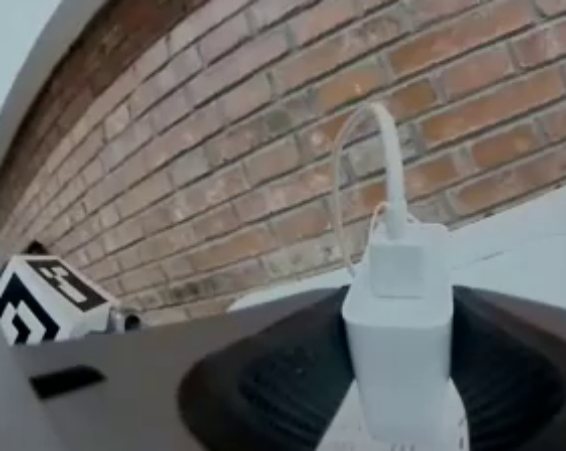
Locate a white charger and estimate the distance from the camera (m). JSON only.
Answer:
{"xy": [401, 343], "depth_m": 0.094}

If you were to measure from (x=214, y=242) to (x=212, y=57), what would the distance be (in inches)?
14.53

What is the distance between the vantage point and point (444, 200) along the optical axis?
1.396 feet

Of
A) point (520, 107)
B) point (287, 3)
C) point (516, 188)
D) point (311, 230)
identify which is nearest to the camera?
point (520, 107)

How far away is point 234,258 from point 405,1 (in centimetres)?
57.9

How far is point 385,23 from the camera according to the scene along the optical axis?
36.4cm

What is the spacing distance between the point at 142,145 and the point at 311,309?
0.711m

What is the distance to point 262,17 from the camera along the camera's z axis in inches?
17.90

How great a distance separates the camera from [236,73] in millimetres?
516

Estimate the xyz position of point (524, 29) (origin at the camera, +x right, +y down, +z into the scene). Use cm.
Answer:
(32.2, -26.7, 26.9)

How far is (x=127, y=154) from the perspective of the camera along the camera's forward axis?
0.735 m

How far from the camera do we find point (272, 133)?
0.524 m

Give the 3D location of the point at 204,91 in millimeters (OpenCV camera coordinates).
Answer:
(-160, -241, 563)

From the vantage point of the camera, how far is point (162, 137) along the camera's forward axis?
658mm

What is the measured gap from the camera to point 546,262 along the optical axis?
0.246 metres

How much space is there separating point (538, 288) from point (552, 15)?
384mm

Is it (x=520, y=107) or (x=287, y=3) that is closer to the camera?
(x=520, y=107)

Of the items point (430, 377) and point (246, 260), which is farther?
point (246, 260)
